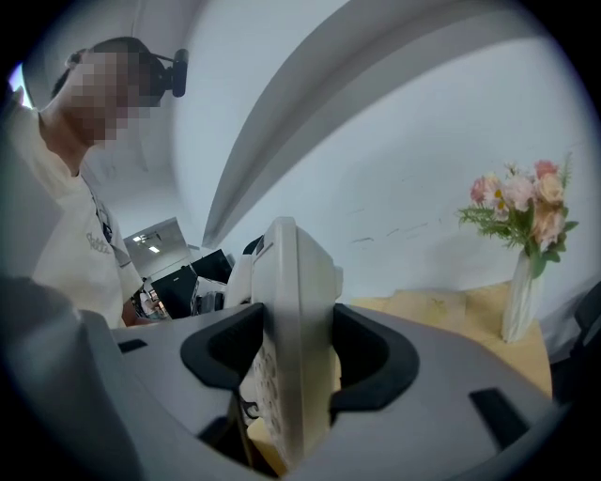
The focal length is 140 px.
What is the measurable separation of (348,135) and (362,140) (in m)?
0.04

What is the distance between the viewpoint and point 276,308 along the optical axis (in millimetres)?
76

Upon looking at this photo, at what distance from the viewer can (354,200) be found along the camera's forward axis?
0.41 m

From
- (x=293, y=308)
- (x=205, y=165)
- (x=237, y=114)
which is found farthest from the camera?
(x=205, y=165)

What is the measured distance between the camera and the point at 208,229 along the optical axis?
135.9 cm

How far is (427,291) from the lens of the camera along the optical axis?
13.59 inches

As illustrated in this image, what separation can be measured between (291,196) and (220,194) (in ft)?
1.58

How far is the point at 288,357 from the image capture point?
0.225 ft

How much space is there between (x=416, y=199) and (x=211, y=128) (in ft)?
2.70

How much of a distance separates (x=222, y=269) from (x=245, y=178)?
3.950 ft

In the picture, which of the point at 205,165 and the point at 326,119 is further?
the point at 205,165

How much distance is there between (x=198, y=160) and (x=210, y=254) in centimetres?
103.6

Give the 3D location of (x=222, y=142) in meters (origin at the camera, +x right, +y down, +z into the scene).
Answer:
(-0.315, -0.387, 0.463)

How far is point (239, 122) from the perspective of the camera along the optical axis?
0.35m

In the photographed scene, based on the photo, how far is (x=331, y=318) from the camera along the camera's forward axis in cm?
8.5

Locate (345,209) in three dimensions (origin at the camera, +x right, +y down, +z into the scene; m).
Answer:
(0.146, -0.097, 0.447)

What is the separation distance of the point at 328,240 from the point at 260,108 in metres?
0.50

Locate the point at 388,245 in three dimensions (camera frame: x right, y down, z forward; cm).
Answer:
(27.0, 2.2, 39.7)

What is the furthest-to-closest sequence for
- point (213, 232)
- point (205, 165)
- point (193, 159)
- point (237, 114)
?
point (213, 232) → point (193, 159) → point (205, 165) → point (237, 114)

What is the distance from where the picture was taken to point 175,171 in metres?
1.70

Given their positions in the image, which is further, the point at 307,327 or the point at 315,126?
the point at 315,126

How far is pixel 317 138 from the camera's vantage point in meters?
0.40

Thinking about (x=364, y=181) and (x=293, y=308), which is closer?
(x=293, y=308)
